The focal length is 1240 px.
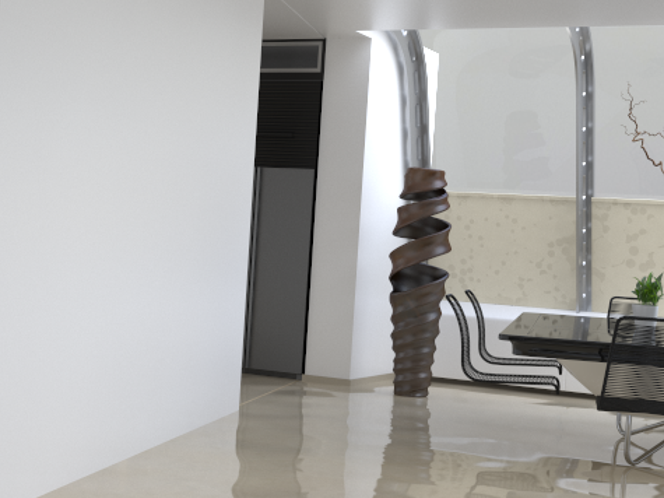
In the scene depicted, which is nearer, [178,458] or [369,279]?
[178,458]

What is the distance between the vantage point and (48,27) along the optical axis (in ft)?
16.8

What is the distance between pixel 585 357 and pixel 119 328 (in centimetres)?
235

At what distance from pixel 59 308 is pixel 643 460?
147 inches

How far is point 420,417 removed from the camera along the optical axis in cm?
864

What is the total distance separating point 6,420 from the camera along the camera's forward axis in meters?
4.93

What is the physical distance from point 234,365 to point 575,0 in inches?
132

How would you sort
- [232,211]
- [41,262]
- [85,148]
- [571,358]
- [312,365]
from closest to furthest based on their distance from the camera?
1. [41,262]
2. [85,148]
3. [571,358]
4. [232,211]
5. [312,365]

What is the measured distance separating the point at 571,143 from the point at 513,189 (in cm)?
67

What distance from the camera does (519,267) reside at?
36.6 ft

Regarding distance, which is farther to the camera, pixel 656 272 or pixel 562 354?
pixel 656 272

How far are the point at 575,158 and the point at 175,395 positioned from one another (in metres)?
5.04

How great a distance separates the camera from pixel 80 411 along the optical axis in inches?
224

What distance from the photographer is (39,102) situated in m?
5.07

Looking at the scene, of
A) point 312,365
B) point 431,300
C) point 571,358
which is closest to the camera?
point 571,358

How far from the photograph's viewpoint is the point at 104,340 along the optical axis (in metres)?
5.92

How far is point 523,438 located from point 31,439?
3.74 meters

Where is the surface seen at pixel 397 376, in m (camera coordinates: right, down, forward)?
(0.53, 1.03, 9.90)

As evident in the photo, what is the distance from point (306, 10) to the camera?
30.6 ft

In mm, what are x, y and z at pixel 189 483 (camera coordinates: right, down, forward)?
(-668, 1097, 5777)

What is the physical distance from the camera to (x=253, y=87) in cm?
830

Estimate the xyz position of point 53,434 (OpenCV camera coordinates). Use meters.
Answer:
(-1.22, 0.81, 5.40)

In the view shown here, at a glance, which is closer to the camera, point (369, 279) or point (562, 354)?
point (562, 354)
